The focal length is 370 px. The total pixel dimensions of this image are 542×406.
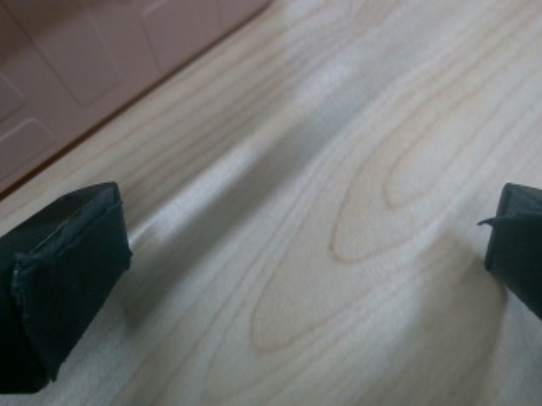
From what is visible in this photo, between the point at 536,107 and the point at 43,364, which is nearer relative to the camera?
the point at 43,364

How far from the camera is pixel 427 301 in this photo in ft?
0.300

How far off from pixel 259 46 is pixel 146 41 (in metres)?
0.039

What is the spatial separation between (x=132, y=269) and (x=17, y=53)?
2.14 inches

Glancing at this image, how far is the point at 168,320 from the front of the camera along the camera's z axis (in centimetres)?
9.1

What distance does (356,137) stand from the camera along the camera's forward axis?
109 mm

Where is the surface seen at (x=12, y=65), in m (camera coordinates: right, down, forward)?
(-0.053, -0.029, 0.077)

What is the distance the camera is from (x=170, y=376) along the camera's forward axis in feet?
0.282

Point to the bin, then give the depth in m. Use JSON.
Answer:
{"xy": [31, 83], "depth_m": 0.083}

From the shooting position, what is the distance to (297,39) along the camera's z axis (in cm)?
12.4

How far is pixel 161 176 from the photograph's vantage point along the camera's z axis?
0.105 meters

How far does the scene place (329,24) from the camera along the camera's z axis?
4.98 inches

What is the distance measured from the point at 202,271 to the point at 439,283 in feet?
0.200

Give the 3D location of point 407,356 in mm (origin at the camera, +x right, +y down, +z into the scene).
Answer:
(33, 37, 87)

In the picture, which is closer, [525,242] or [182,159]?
[525,242]

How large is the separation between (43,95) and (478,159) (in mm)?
117

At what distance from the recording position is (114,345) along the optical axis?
0.089 m

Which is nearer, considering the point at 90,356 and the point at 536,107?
the point at 90,356
